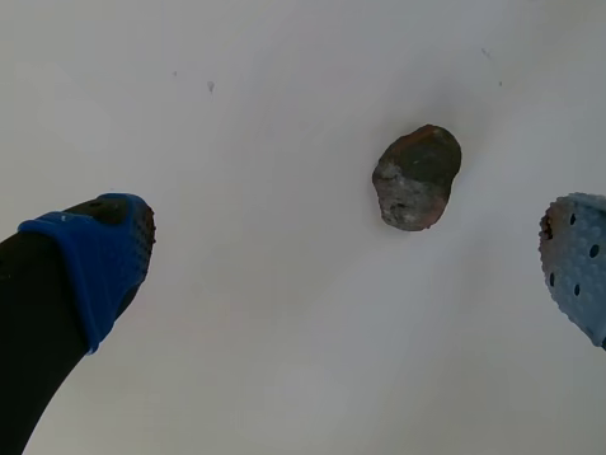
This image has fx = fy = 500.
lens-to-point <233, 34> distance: 0.132 m.
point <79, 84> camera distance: 0.135 m.
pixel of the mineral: <416, 177>
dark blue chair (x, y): Not in view.
